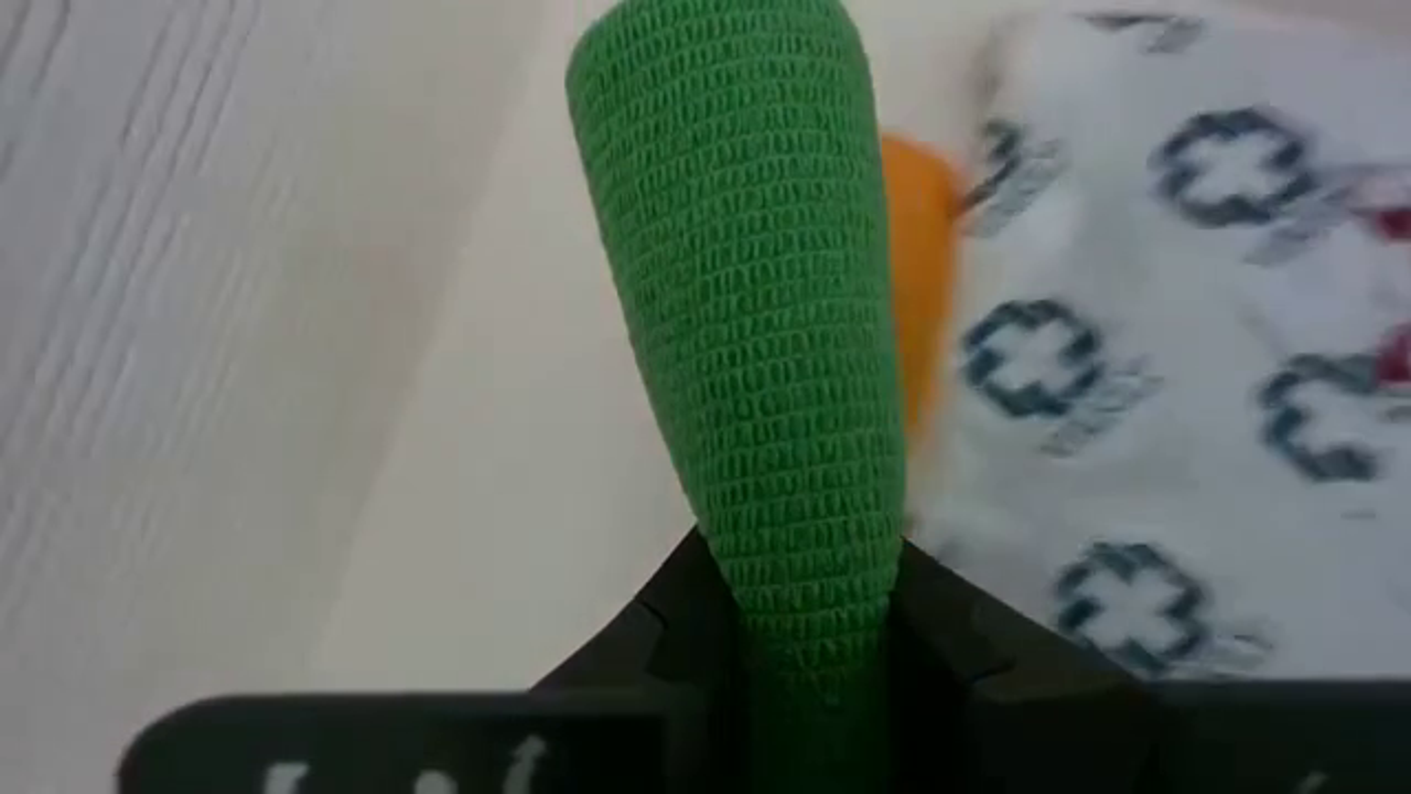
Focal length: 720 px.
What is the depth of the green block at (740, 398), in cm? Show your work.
Actual span ≈ 2.7 cm
Endpoints: (653, 409), (896, 379)
Span in the image = sqrt((896 - 653)^2 + (409 - 379)^2) = 245 px
Distance = focal length * actual span / span in the image = 720 * 2.7 / 245 = 7.9 cm
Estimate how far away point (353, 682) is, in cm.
16.8
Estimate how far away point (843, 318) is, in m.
0.075
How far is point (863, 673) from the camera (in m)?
0.076
